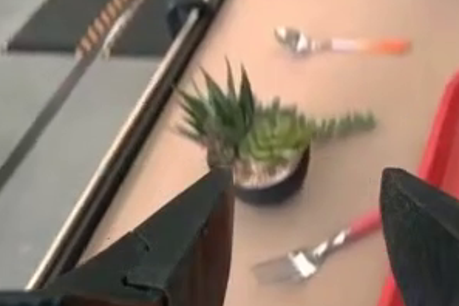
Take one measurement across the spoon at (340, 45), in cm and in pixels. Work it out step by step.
Physical span ≈ 17.1 cm
Edge pixels: (276, 39), (404, 52)
Span in the image = √((404 − 276)² + (52 − 39)²) = 129 px
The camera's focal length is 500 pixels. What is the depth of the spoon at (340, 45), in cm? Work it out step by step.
Distance from the camera = focal length × physical span / span in the image = 500 × 17.1 / 129 = 66.3 cm
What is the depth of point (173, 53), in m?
0.70
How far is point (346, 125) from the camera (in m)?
0.57
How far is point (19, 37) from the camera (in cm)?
253.2
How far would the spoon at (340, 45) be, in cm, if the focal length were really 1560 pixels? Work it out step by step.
Distance from the camera = focal length × physical span / span in the image = 1560 × 17.1 / 129 = 206.8 cm
